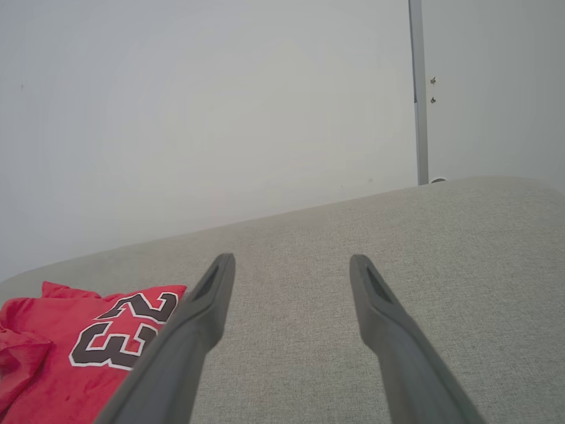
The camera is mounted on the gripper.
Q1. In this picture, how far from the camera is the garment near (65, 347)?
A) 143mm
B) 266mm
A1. B

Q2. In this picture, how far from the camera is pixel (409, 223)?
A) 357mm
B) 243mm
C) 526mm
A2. A

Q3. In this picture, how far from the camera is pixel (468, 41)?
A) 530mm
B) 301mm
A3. A

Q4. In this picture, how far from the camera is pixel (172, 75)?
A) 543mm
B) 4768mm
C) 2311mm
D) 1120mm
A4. A

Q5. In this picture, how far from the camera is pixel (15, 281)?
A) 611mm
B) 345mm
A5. A

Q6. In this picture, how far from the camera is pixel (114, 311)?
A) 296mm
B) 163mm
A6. A

